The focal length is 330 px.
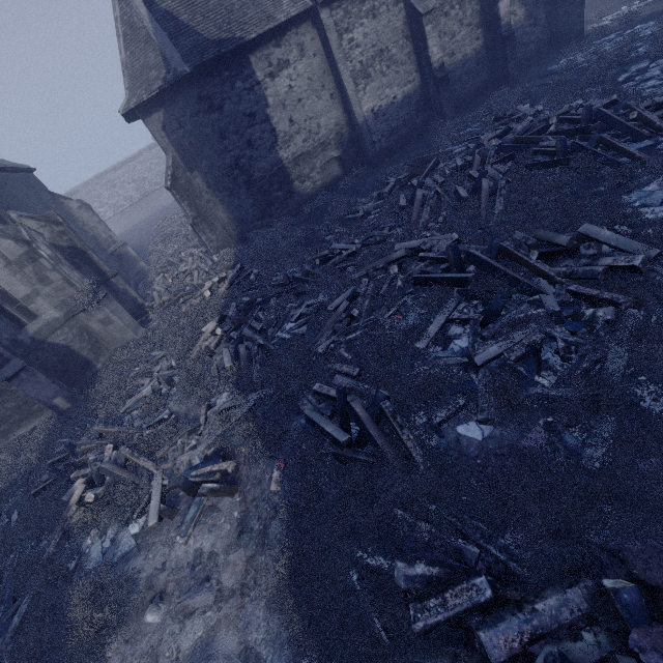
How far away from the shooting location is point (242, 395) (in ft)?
24.8

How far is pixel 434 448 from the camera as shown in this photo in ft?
16.0

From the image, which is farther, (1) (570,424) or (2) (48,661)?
(2) (48,661)

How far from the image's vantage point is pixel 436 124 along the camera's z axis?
17547mm

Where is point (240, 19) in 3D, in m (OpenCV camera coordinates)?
(-3.68, -12.70, 13.48)

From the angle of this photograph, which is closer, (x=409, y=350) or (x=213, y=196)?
(x=409, y=350)

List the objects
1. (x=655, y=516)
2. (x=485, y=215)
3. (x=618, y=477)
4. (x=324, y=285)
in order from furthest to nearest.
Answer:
(x=324, y=285) > (x=485, y=215) > (x=618, y=477) > (x=655, y=516)

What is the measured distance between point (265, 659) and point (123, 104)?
1911 centimetres

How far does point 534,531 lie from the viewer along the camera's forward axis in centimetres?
345

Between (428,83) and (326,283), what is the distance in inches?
546

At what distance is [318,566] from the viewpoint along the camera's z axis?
13.6 ft

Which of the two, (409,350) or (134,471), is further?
(134,471)

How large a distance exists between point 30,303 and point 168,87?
33.5ft

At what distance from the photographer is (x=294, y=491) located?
16.5ft

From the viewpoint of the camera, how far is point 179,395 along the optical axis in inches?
360

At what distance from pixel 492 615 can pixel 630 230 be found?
22.9 feet

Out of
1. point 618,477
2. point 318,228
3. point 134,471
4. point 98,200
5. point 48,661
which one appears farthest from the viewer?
point 98,200

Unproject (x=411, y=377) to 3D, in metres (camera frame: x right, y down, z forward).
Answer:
(1.38, 0.79, 5.69)

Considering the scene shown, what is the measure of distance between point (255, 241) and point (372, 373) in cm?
1174

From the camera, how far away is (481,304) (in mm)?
6641

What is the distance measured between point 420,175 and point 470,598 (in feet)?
44.6

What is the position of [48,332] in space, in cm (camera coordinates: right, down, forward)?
(-977, 2, 1143)

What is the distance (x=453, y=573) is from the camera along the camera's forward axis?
367cm
